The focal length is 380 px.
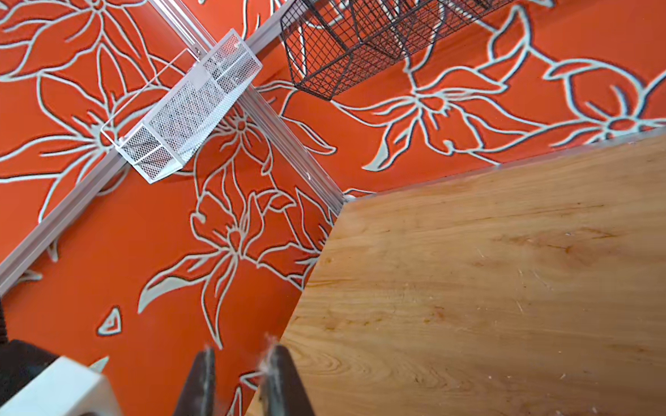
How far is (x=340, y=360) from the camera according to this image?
613 millimetres

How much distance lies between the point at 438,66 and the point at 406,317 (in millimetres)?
352

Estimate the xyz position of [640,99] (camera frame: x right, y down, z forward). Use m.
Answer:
(0.368, -0.133, 0.563)

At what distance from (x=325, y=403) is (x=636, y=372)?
0.334 meters

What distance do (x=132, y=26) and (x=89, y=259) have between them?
415mm

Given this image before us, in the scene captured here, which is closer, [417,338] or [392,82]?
[417,338]

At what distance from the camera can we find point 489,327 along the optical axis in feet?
1.694

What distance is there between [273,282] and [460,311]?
0.369m

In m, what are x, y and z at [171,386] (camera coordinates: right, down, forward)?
(-0.266, 0.271, 0.617)

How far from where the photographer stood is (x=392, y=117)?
72.0 cm

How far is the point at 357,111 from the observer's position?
73.8 cm

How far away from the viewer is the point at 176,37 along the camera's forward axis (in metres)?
0.699

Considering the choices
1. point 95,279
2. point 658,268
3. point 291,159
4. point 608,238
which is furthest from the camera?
point 291,159

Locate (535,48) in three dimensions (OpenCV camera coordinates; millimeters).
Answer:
(258, -201, 556)

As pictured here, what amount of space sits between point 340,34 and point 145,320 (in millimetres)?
542

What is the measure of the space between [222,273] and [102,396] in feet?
2.057

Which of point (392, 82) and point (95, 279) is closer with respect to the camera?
point (95, 279)

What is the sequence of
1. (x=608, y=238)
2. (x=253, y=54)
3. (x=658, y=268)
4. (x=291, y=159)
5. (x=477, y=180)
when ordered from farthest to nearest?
(x=291, y=159)
(x=477, y=180)
(x=253, y=54)
(x=608, y=238)
(x=658, y=268)

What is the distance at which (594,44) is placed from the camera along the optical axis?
1.742 feet

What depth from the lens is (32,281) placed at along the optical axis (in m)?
0.484

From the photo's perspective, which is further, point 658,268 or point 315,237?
point 315,237

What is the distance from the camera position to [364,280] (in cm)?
69.3

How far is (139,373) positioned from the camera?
0.582 m
